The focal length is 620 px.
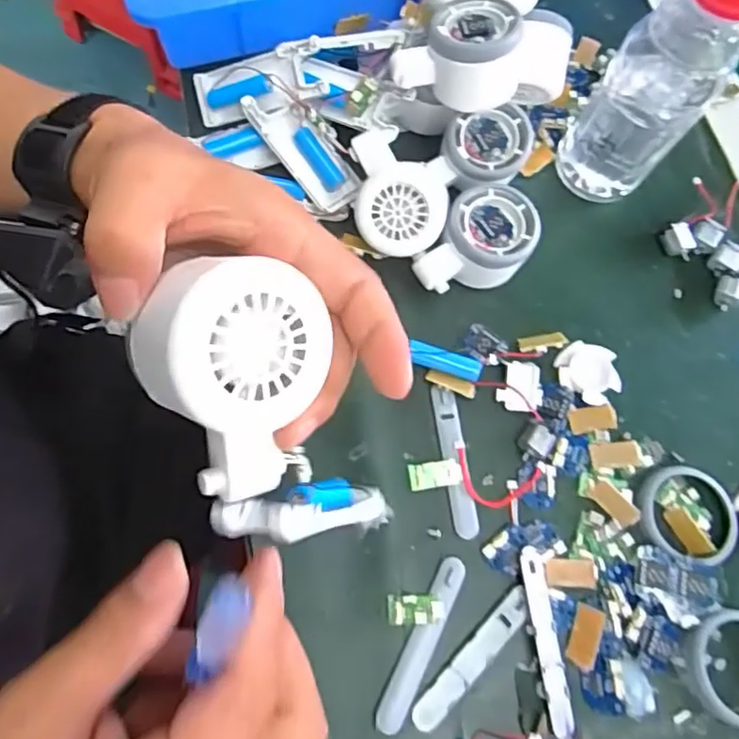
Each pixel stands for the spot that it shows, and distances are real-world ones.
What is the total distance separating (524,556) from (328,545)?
11.6cm

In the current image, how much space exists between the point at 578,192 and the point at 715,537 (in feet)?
0.809

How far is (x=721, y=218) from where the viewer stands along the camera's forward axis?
453 mm

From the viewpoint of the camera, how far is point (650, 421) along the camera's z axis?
0.431 metres

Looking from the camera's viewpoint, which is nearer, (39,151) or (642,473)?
(39,151)

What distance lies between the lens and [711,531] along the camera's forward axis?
40.7cm

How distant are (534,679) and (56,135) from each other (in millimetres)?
382

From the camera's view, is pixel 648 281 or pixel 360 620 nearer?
pixel 360 620

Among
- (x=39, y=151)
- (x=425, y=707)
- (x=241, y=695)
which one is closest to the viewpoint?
(x=241, y=695)

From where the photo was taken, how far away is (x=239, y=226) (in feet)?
0.756

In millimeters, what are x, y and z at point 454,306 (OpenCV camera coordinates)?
(59, -46, 434)

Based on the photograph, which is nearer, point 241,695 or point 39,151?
point 241,695

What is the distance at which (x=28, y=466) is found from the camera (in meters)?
0.398

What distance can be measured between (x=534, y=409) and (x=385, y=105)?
0.777ft

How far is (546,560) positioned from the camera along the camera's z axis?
0.398 meters

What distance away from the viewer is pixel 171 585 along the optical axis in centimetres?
22.1

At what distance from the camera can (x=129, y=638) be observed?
213 mm

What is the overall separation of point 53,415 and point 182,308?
325 mm

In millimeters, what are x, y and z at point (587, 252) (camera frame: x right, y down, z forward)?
(162, -90, 462)

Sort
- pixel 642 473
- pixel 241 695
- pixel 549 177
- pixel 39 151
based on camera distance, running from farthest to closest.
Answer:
pixel 549 177 > pixel 642 473 > pixel 39 151 > pixel 241 695

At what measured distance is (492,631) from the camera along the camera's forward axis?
390 mm

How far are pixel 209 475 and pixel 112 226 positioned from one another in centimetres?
9.1

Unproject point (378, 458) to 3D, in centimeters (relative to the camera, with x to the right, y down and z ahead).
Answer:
(0.5, 5.3, 40.9)
